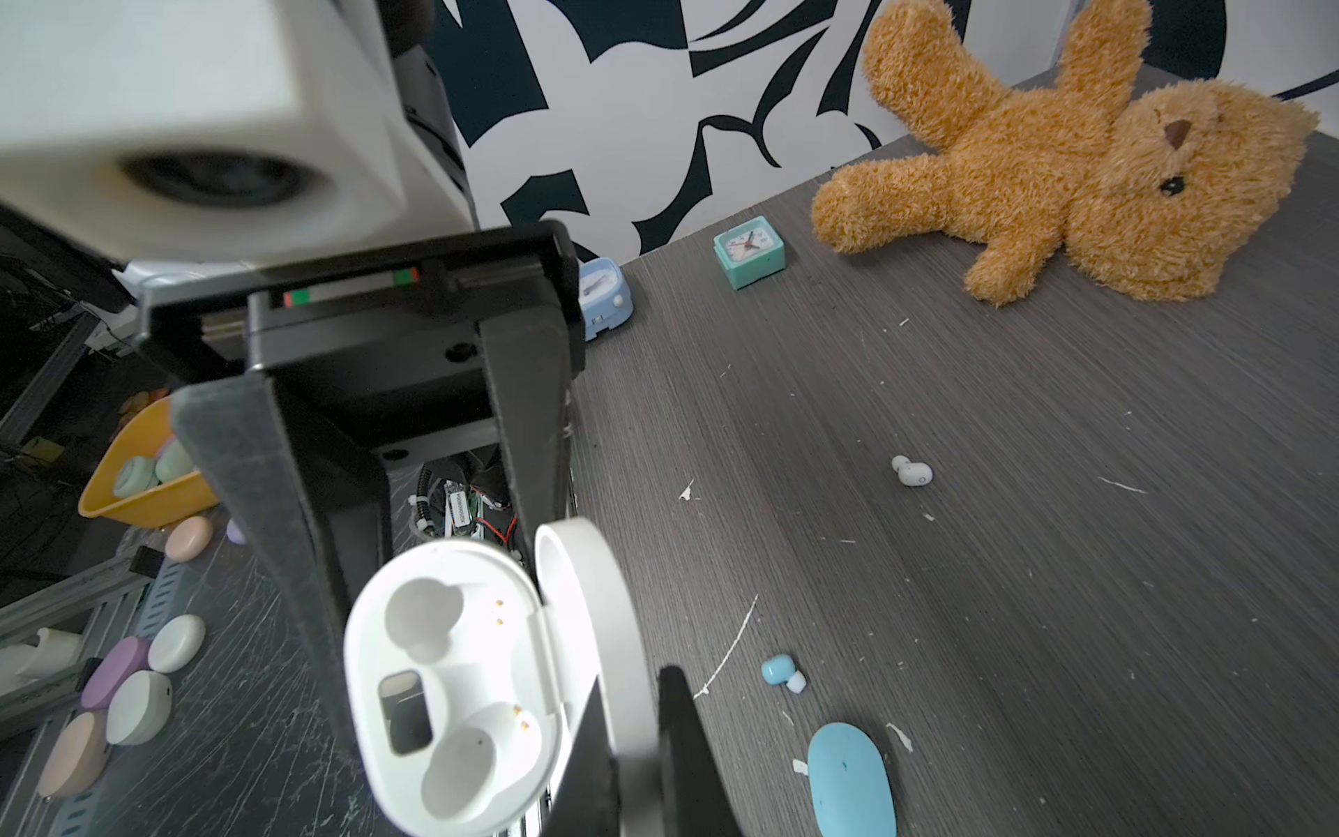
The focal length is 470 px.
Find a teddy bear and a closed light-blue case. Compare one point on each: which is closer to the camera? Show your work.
Teddy bear: at (1086, 181), depth ≈ 36.3 cm
Closed light-blue case: at (852, 779), depth ≈ 25.1 cm
Comparison: 25.1 < 36.3
Answer: closed light-blue case
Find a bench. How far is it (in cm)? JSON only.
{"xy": [1086, 579], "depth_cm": 28.7}
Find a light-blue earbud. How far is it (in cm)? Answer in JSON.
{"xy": [780, 671], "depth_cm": 30.0}
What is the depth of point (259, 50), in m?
0.044
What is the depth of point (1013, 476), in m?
0.331
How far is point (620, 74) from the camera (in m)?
0.515
